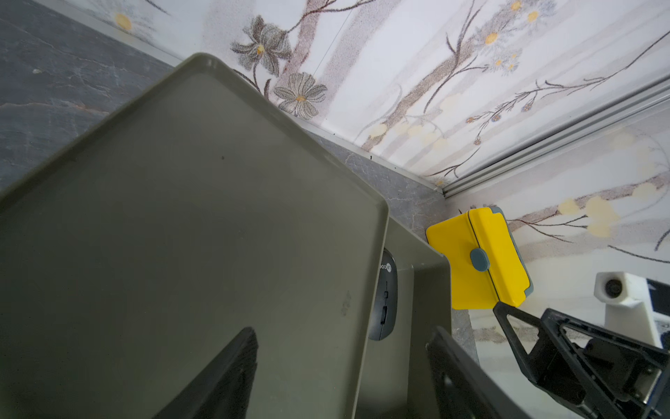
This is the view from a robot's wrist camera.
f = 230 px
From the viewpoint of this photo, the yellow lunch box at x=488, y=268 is 51.8 cm away.
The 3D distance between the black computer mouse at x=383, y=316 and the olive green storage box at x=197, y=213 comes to 19.3 cm.
